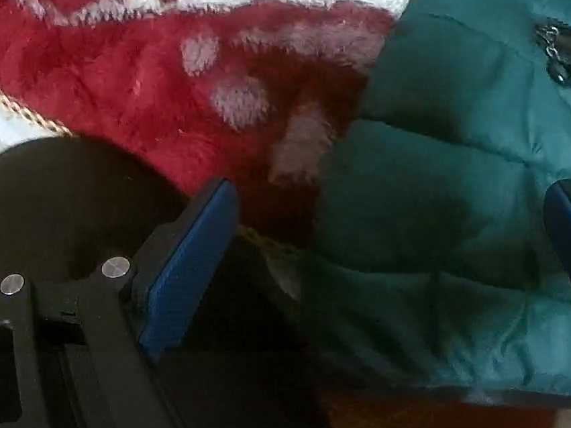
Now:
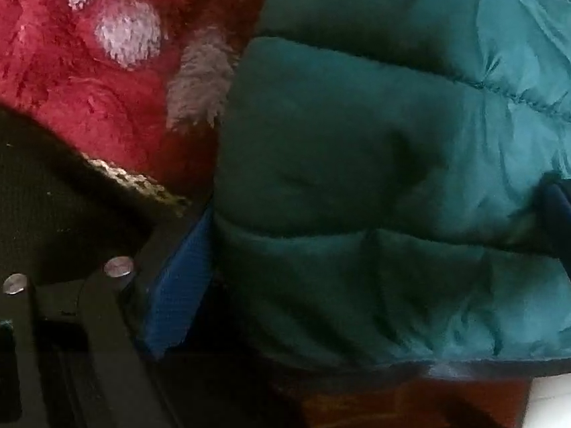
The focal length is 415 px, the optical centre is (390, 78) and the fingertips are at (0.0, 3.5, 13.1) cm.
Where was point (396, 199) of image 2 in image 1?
[456, 249]
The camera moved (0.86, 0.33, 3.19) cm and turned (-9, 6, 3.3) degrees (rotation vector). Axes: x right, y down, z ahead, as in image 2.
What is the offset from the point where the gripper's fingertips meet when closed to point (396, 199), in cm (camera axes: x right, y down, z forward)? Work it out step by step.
In image 1: (456, 249)
Lens distortion: too large to triangulate
Depth ≈ 9.8 cm
Right of the camera = (x - centre x) * depth / focal length = (396 - 390) * 9.8 / 415 = 0.1 cm
Down from the camera = (y - centre y) * depth / focal length = (199 - 78) * 9.8 / 415 = 2.9 cm
From the fingertips = (right, down, depth) - fingertips = (0.1, 2.9, 9.8) - (0.0, 3.5, 13.1) = (0.1, -0.6, -3.3) cm
Between the fingers? maybe
